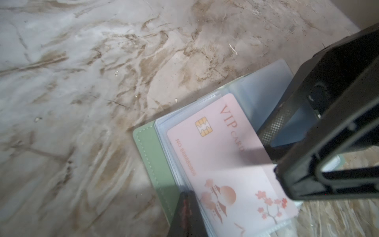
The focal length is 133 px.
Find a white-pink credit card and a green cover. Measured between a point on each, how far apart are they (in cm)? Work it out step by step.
White-pink credit card: at (221, 147), depth ~ 9.3 cm
Green cover: at (149, 155), depth ~ 10.1 cm
Difference in the image plane ~ 5.3 cm
Depth difference = 10.1 - 9.3 = 0.8 cm
Straight-line distance = sqrt(difference in the image plane**2 + depth difference**2) = sqrt(5.3**2 + 0.8**2) = 5.4 cm
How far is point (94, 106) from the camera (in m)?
0.107
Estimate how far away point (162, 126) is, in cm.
10.3
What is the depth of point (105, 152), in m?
0.099
